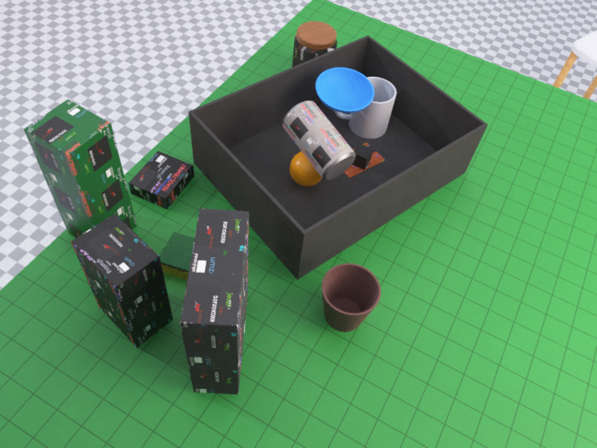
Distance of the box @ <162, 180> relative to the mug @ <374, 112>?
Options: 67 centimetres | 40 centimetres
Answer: 40 centimetres
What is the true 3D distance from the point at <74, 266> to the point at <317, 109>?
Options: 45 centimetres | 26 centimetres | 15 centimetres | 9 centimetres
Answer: 45 centimetres
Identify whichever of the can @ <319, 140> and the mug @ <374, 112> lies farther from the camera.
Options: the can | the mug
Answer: the mug
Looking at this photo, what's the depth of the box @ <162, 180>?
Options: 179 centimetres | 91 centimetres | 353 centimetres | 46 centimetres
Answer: 91 centimetres
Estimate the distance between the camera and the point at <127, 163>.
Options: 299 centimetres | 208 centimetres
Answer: 208 centimetres
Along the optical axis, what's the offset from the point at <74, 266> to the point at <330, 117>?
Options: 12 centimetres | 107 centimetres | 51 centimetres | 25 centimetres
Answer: 25 centimetres
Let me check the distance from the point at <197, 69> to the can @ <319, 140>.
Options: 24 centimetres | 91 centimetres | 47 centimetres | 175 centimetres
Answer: 175 centimetres
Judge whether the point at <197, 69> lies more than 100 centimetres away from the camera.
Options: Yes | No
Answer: Yes
